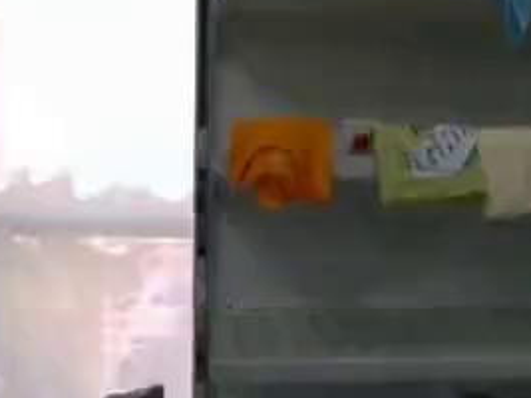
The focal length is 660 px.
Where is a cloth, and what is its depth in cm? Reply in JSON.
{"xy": [283, 146], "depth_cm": 112.8}
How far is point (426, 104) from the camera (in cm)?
155.4
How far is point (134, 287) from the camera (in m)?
1.709
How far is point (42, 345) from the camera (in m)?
1.726
